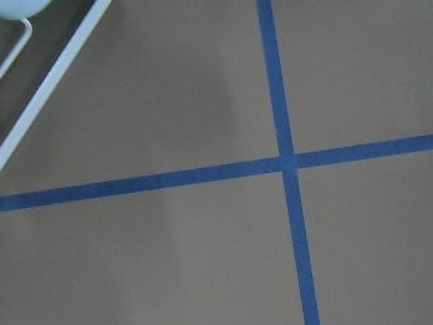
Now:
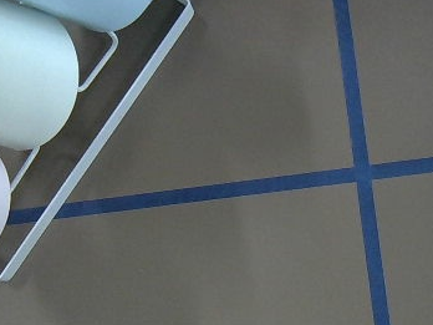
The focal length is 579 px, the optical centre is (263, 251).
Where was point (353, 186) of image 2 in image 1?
[279, 175]
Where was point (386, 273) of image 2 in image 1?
[313, 261]
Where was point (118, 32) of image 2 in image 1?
[32, 19]
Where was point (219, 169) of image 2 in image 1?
[143, 161]
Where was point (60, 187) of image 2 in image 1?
out of view
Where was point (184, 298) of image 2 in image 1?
[112, 292]
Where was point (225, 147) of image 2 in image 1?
[149, 138]
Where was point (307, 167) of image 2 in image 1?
[233, 157]
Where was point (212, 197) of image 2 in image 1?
[137, 189]
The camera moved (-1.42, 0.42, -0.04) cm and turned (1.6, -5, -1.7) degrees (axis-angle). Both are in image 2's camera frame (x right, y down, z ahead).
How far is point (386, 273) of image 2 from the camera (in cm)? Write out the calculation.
In image 1: (313, 261)
Lens distortion: small
With the camera's turn undone = (313, 261) rotated by (-1.6, 5, 1.7) degrees = (364, 280)
Parallax in x = 364 - 386 = -22 px
Pixels from centre = 364 - 263 = 101 px
Depth = (focal length * move right - pixels from centre * move ahead) / parallax = (579 * (-1.42) - 101 * (-0.04)) / (-22) = (-822.18 - (-4.04)) / (-22) = -818.14 / (-22) = 37.2 cm
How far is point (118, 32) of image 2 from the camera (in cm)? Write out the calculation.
In image 1: (32, 19)
Lens distortion: small
With the camera's turn undone = (32, 19) rotated by (-1.6, 5, 1.7) degrees = (97, 38)
Parallax in x = 97 - 118 = -21 px
Pixels from centre = 97 - 263 = -166 px
Depth = (focal length * move right - pixels from centre * move ahead) / parallax = (579 * (-1.42) - (-166) * (-0.04)) / (-21) = (-822.18 - 6.64) / (-21) = -828.82 / (-21) = 39.5 cm
